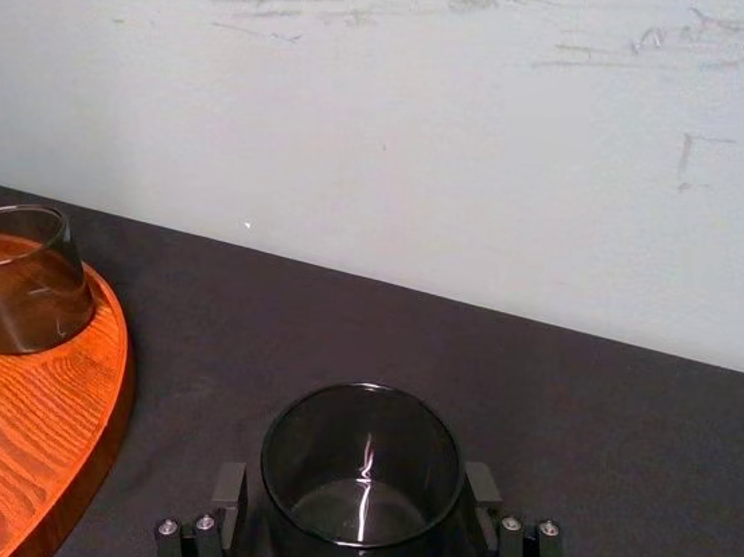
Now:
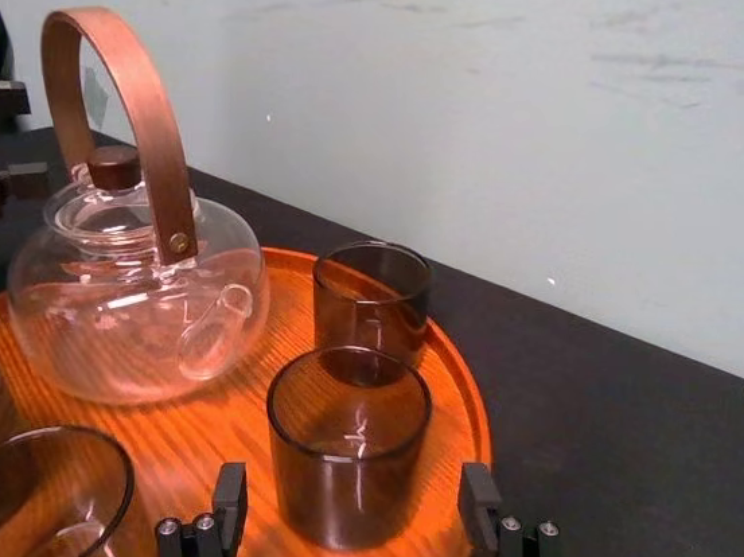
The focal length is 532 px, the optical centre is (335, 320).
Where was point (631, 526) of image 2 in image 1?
[259, 433]
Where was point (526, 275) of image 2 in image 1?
[224, 222]
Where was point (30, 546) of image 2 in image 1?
out of view
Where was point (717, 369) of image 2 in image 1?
[381, 281]
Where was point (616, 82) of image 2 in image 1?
[234, 22]
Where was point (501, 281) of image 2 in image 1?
[207, 233]
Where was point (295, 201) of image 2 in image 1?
[6, 179]
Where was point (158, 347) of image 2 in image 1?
out of view
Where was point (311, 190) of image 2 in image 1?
[17, 165]
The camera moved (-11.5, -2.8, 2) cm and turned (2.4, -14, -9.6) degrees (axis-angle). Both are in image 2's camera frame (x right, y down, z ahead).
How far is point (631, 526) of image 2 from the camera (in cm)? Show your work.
In image 1: (259, 433)
Lens distortion: small
With the camera's turn undone = (259, 433) rotated by (-2.4, 14, 9.6) degrees = (369, 452)
Disparity in x = 369 − 631 = -262 px
Pixels from centre = 369 − 335 = 34 px
Depth = (focal length × move right − pixels from centre × move ahead) ÷ disparity = (532 × (-11.5) − 34 × 2) ÷ (-262) = (-6118 − 68) ÷ (-262) = -6186 ÷ (-262) = 23.6 cm
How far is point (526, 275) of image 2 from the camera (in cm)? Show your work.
In image 1: (224, 222)
Lens distortion: small
With the camera's turn undone = (224, 222) rotated by (-2.4, 14, 9.6) degrees = (371, 240)
Disparity in x = 371 − 526 = -155 px
Pixels from centre = 371 − 335 = 36 px
Depth = (focal length × move right − pixels from centre × move ahead) ÷ disparity = (532 × (-11.5) − 36 × 2) ÷ (-155) = (-6118 − 72) ÷ (-155) = -6190 ÷ (-155) = 39.9 cm
